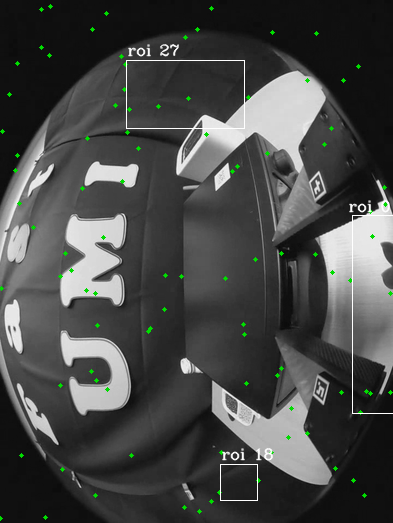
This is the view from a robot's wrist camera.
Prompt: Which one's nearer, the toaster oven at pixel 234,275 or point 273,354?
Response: point 273,354

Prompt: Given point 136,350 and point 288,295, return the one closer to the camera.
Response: point 288,295

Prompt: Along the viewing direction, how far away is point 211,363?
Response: 0.228 metres

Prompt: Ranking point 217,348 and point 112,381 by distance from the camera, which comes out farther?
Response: point 112,381

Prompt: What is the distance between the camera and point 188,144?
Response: 0.454 metres

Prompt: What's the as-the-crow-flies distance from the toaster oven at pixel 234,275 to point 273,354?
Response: 0.099 metres

